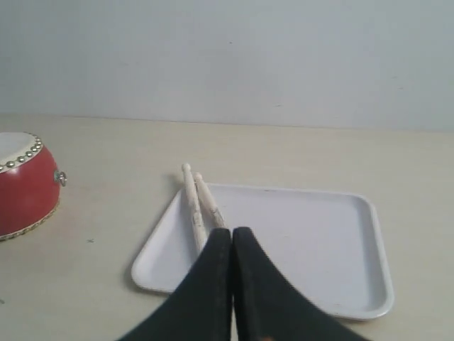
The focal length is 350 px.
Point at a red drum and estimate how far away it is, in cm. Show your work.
Pixel: (32, 179)
Edge pixels: (33, 135), (33, 228)
Apparent size = 228 - 135 = 93 px
True size ≈ 12.2 cm
Depth = focal length × true size / apparent size = 350 × 12.2 / 93 = 45.9 cm
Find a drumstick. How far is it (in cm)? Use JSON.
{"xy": [191, 192], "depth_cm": 49.1}
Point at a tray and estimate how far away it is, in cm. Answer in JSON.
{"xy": [320, 237], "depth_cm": 41.2}
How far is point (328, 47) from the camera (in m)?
0.610
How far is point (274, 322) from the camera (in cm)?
6.6
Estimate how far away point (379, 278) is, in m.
0.348
